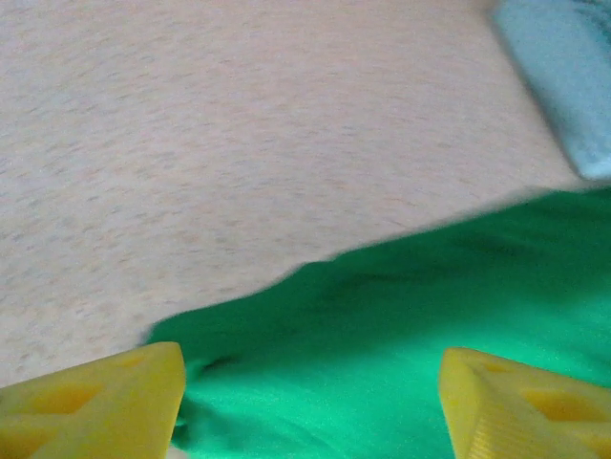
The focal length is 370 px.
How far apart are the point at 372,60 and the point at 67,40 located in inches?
11.72

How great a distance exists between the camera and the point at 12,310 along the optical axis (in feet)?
0.745

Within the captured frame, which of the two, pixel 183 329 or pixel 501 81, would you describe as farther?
pixel 501 81

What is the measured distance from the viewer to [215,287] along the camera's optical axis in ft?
0.874

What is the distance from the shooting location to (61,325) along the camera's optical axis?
9.09 inches

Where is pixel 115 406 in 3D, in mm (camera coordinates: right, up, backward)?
(-33, -31, -64)

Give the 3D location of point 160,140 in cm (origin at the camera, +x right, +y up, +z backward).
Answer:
(-11.8, 7.2, -30.2)

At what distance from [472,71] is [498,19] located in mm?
116

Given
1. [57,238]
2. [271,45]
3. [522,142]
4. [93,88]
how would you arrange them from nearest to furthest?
[57,238], [93,88], [271,45], [522,142]

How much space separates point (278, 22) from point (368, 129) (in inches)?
6.17

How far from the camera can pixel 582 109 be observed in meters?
0.409

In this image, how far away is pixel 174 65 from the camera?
1.104 ft

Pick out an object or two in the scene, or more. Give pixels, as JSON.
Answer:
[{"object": "cloth", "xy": [430, 288]}]

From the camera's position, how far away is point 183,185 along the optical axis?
0.291 meters

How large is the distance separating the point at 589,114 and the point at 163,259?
0.459m

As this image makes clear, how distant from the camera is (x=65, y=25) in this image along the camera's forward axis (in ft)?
1.056

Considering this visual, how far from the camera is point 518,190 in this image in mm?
392

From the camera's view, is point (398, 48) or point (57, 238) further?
point (398, 48)
